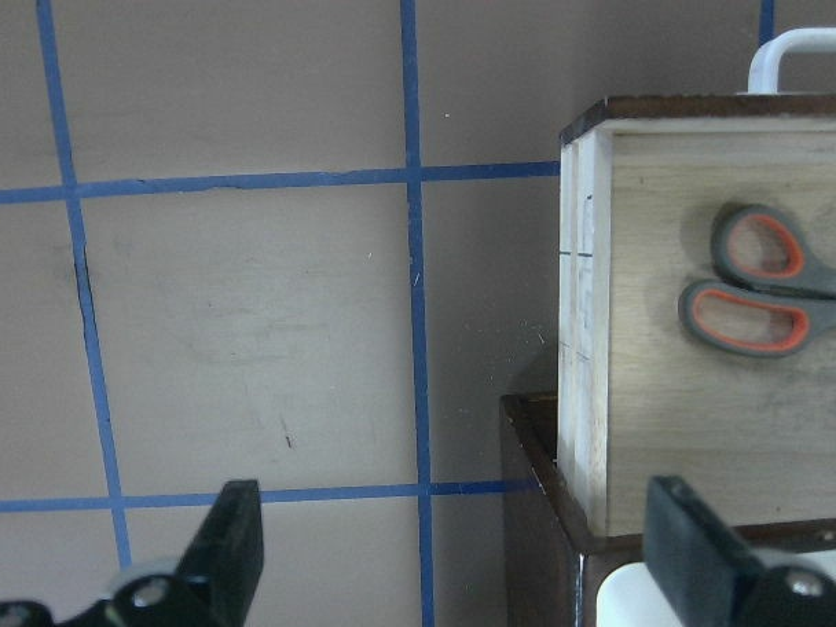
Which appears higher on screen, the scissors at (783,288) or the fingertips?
the scissors at (783,288)

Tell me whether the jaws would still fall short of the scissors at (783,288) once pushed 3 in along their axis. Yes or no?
yes

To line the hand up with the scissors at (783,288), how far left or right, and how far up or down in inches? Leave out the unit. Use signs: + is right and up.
7.1, 0.9

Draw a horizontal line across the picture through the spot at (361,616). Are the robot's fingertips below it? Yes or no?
no

